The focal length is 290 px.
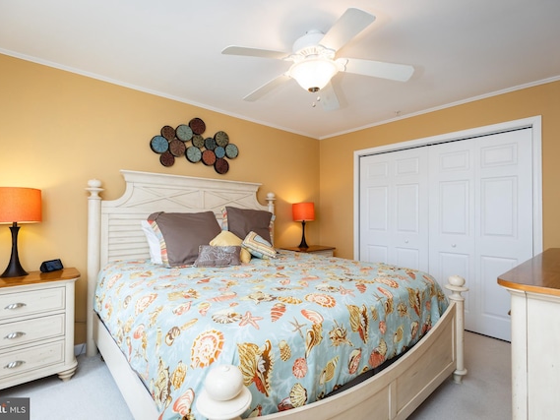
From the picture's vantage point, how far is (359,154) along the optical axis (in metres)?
4.01

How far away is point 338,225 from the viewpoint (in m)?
4.26

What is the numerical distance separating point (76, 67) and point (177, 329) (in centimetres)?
248

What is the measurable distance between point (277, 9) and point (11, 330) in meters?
2.57

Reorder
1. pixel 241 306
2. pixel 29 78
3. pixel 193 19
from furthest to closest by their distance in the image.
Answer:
1. pixel 29 78
2. pixel 193 19
3. pixel 241 306

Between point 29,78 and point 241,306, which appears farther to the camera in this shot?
point 29,78

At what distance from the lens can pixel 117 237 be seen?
8.41ft

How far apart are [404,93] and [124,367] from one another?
10.5ft

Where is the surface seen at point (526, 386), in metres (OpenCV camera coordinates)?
(0.82, 0.59, 0.98)

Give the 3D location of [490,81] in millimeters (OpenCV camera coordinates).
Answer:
(1893, -1160, 2650)

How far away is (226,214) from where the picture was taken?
295cm

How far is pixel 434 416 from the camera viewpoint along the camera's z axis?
1719 mm

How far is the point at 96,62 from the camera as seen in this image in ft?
7.66

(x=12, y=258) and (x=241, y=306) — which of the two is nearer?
(x=241, y=306)

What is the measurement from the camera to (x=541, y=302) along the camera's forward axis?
3.10ft

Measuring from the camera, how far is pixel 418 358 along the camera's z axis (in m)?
1.60

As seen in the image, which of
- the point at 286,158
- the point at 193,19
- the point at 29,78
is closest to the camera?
the point at 193,19

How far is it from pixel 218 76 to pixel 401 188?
2480 millimetres

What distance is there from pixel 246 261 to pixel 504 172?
2644mm

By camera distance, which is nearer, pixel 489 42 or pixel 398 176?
pixel 489 42

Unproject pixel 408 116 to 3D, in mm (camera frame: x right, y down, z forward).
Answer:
(1543, -1121, 3519)

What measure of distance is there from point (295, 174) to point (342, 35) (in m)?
2.69

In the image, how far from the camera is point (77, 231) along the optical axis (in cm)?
246
